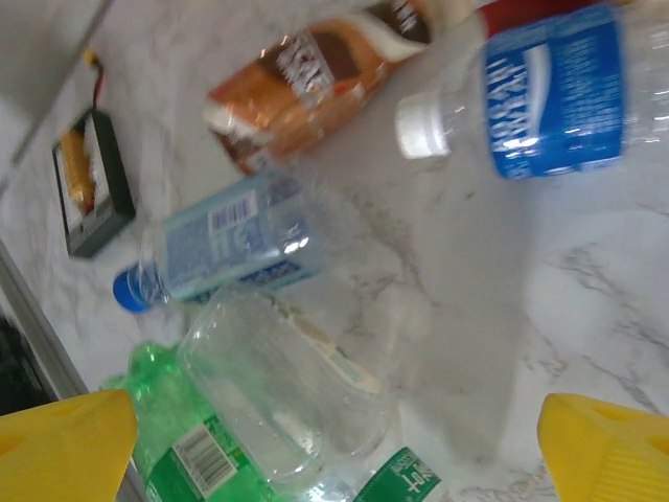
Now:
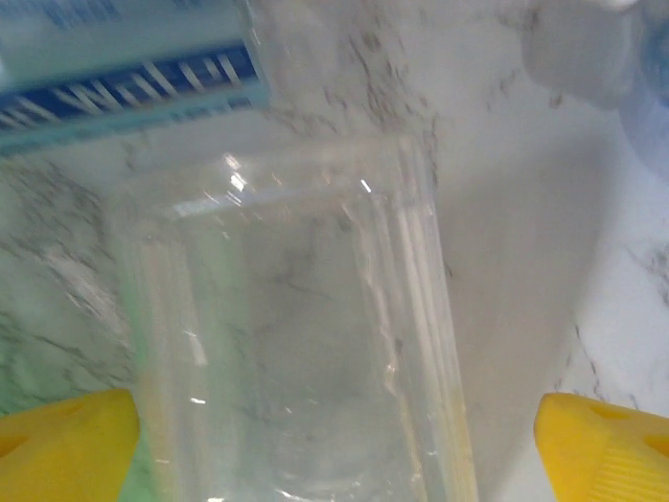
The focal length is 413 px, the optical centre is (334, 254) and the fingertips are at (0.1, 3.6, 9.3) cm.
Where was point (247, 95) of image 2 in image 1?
[303, 273]
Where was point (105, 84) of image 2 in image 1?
[251, 278]
